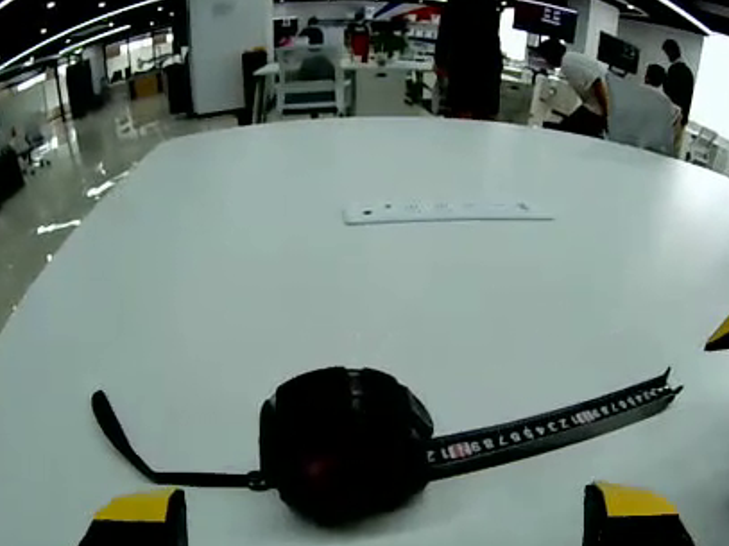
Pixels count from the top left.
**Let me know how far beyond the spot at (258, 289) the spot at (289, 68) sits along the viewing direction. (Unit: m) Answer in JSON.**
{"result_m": 2.181}

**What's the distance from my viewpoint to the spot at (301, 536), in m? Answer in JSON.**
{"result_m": 0.173}

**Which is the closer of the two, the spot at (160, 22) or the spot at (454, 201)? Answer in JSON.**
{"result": "spot at (454, 201)"}

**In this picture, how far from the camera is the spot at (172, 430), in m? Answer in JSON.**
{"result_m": 0.226}

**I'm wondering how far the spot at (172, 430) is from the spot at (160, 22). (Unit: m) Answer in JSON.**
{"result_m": 6.619}

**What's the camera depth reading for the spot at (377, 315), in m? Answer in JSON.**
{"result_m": 0.321}

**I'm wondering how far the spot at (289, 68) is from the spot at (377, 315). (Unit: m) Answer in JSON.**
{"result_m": 2.776}

